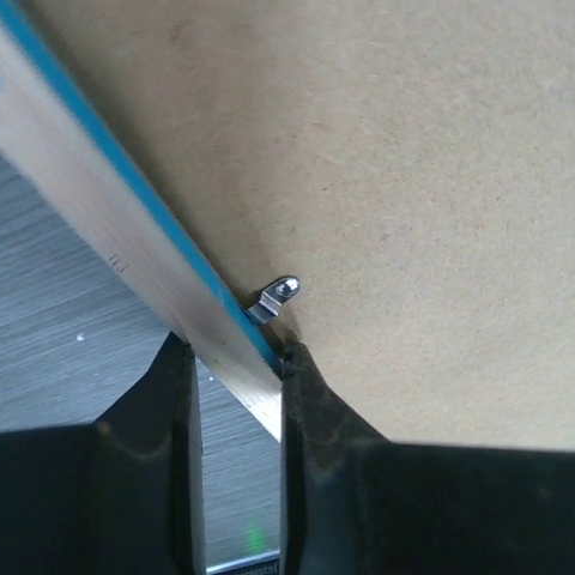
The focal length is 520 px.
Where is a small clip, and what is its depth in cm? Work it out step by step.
Pixel: (274, 297)
Edge pixels: (254, 321), (292, 276)
Span in the image = √((292 − 254)² + (321 − 276)²) = 59 px
Physical span ≈ 1.8 cm
Depth = focal length × physical span ÷ span in the image = 520 × 1.8 ÷ 59 = 15.9 cm
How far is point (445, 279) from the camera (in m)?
0.152
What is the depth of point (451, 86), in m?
0.109
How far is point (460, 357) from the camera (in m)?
0.181
